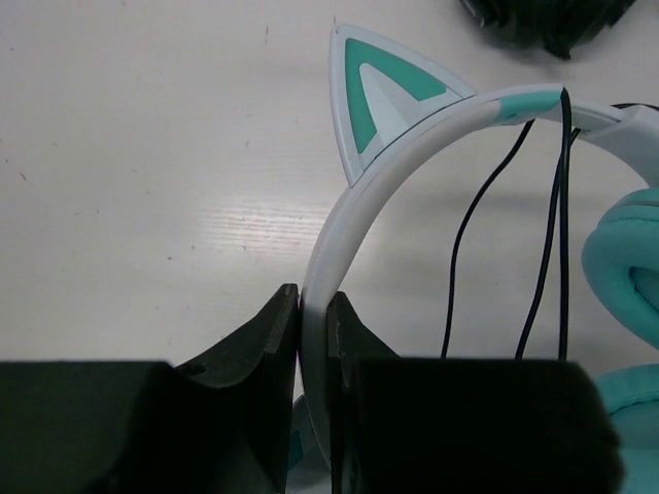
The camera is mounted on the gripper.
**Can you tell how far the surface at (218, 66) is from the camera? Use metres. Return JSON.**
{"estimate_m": 0.380}

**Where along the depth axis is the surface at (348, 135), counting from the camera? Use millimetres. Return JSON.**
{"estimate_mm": 129}

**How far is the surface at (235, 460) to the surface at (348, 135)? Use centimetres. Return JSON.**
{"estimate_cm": 9.8}

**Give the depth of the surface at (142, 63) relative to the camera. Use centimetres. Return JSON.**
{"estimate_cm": 39.1}

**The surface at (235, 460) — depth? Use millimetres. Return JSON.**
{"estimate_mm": 63}

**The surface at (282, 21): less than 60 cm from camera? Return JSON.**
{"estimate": true}

